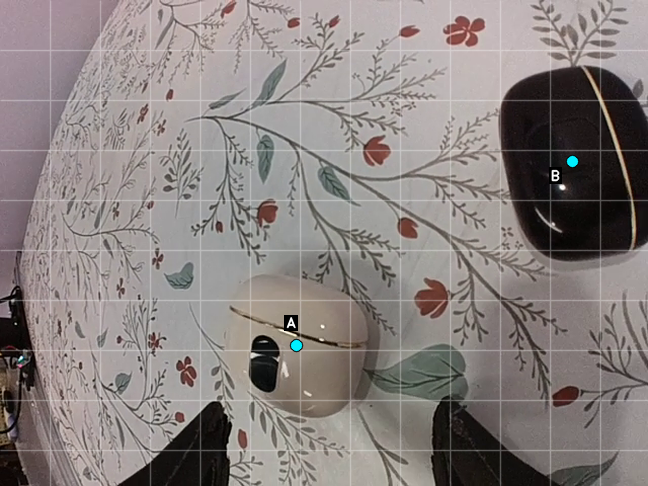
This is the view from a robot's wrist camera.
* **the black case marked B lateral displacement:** Right: 6 cm
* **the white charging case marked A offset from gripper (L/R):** Left: 1 cm
